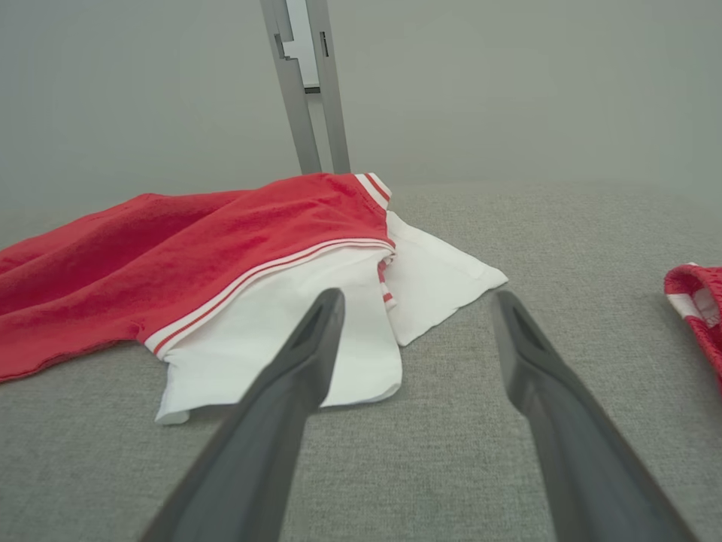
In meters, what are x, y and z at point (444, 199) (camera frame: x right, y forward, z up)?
(0.086, 0.373, 0.073)

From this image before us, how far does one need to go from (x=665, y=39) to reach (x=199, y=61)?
0.745 m

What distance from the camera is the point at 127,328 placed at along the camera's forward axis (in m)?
0.240

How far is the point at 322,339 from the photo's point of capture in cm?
9.2

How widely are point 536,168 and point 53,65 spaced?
33.35 inches

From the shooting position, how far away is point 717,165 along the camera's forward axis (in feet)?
2.066

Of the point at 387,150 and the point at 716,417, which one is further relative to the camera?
the point at 387,150

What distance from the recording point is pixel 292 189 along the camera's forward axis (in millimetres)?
290

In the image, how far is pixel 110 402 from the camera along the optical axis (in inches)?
8.51

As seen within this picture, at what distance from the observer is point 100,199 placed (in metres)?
0.784

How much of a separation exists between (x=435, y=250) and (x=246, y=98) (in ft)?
1.691

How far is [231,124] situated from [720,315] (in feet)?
2.321

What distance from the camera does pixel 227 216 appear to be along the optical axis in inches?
10.51

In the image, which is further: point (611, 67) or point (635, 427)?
point (611, 67)

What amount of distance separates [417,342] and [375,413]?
50 mm

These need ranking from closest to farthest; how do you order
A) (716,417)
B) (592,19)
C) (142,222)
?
1. (716,417)
2. (142,222)
3. (592,19)

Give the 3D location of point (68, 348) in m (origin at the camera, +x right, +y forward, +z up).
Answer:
(-0.178, 0.240, -0.047)

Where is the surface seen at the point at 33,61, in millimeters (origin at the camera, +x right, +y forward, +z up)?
(-533, 627, 342)

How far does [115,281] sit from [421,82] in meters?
0.532

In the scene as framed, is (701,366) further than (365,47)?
No

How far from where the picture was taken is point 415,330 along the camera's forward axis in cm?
22.5

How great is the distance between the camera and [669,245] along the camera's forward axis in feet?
0.894

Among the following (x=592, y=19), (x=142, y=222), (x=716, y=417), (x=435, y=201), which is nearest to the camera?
(x=716, y=417)
